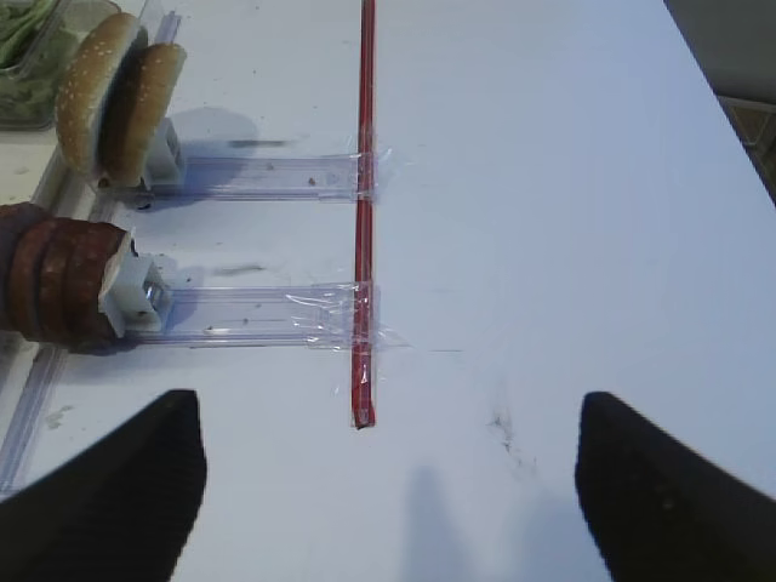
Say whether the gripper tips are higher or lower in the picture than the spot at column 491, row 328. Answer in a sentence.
In the picture, the gripper tips appear lower than the spot at column 491, row 328.
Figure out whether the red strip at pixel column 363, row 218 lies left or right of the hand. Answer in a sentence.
Horizontally, the red strip at pixel column 363, row 218 is offset from the gripper to the left.
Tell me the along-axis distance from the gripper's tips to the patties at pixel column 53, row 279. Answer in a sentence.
Measured along the approach axis, the fingertips are short of the patties at pixel column 53, row 279 by 0.163 metres.
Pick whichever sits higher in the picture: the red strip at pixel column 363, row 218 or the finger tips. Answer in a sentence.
In the picture, the red strip at pixel column 363, row 218 appears higher than the finger tips.
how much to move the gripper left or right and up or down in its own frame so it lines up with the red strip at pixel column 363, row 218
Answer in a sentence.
In the end effector's frame, pointing the fingers straight at the red strip at pixel column 363, row 218 calls for a shift of 0.016 metres to the left and 0.034 metres down.
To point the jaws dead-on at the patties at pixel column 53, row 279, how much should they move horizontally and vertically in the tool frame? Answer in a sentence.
In the end effector's frame, pointing the fingers straight at the patties at pixel column 53, row 279 calls for a shift of 0.158 metres to the left and 0.032 metres down.
